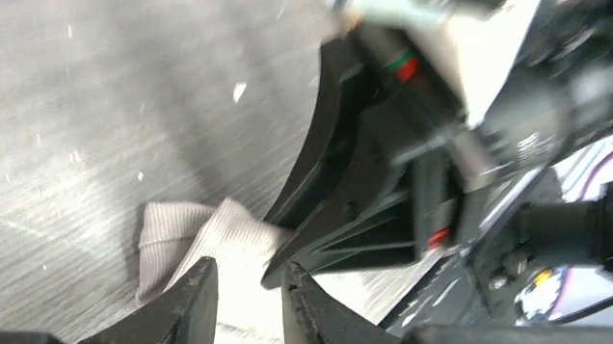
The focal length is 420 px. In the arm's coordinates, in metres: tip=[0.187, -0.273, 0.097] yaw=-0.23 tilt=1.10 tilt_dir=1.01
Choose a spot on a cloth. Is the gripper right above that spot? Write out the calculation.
Cloth: at (190, 231)
Where the gripper would land: (163, 268)
Gap right in the image ~ 0.009 m
Gap up in the image ~ 0.020 m
Image right, in the arm's axes = (cos(yaw), sin(yaw)) = (cos(-0.23), sin(-0.23)) = (0.974, -0.228)
Image up, in the arm's axes = (-sin(yaw), cos(yaw)) = (0.228, 0.974)
Move = gap right * image right + gap up * image up = 0.009 * (0.974, -0.228) + 0.020 * (0.228, 0.974) = (0.013, 0.017) m
Goal = tip + move = (0.187, -0.273) + (0.013, 0.017) = (0.200, -0.256) m
Length of the move = sqrt(0.013**2 + 0.017**2) = 0.021 m
Lined up (within 0.02 m)? 0.021 >= 0.02, so no
